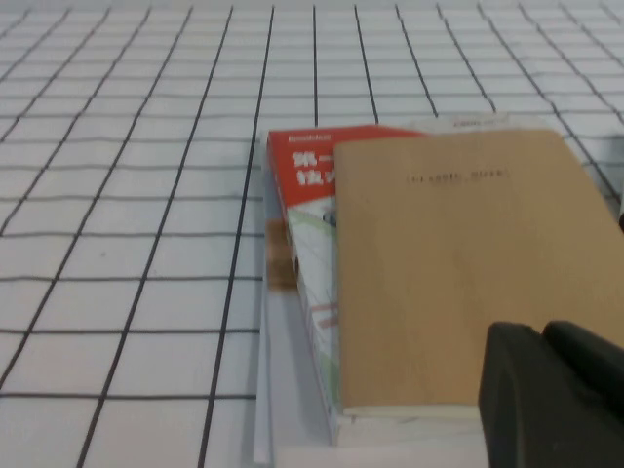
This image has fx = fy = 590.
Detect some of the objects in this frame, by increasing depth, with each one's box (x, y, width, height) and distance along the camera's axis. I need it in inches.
- brown notebook: [334, 131, 290, 286]; 11.5 in
- white book: [264, 114, 281, 333]; 13.9 in

